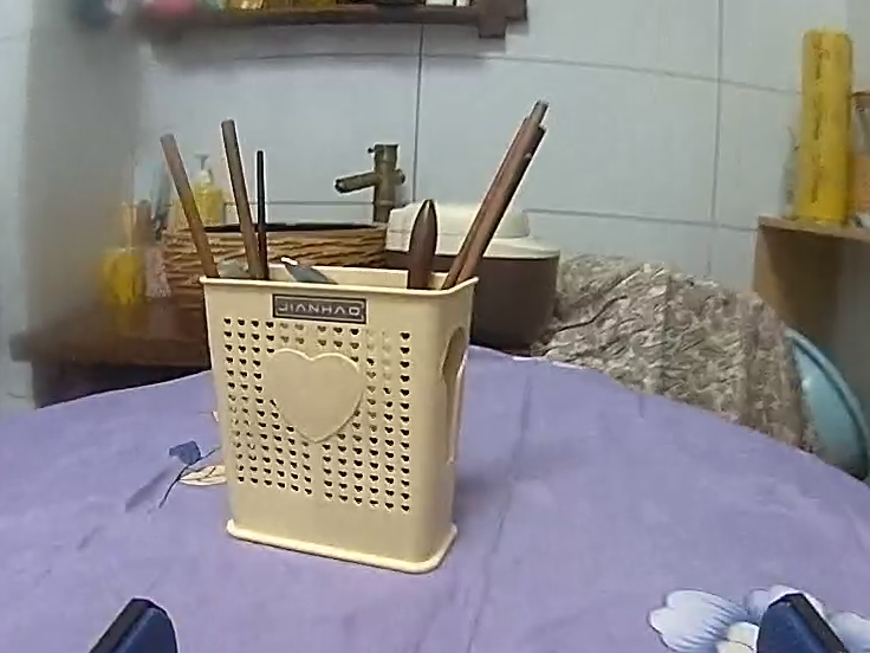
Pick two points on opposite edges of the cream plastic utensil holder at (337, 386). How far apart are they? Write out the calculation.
True size ≈ 13.5 cm
Opposite edges: (218, 406), (458, 425)
Size in pixels = sqrt((458 - 218)^2 + (425 - 406)^2) = 241 px
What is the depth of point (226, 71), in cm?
129.3
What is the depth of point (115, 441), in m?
0.54
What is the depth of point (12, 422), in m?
0.57
